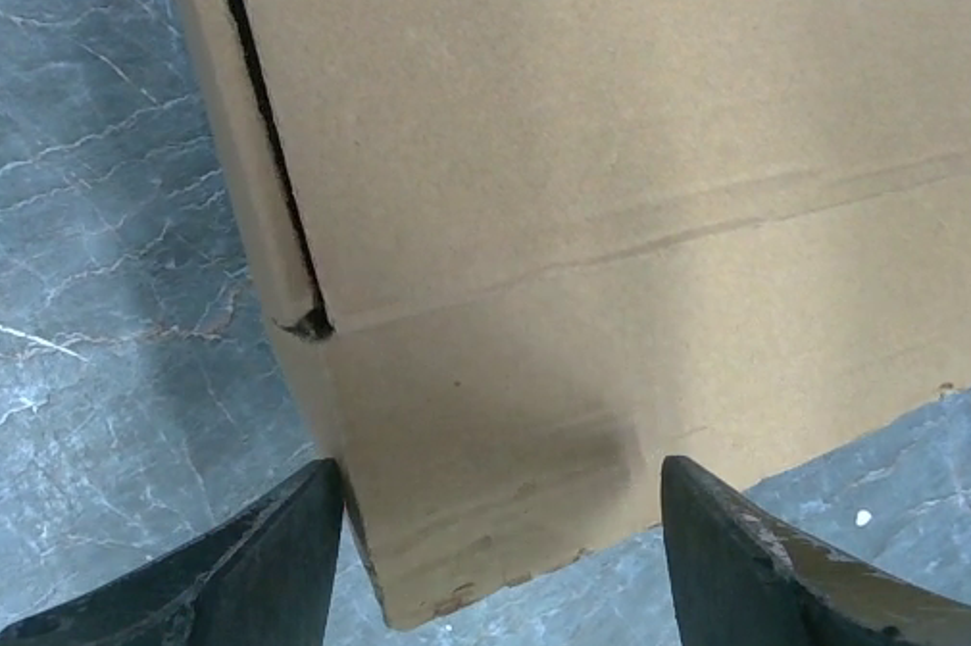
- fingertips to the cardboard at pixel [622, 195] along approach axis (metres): 0.034
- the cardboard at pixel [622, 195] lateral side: right
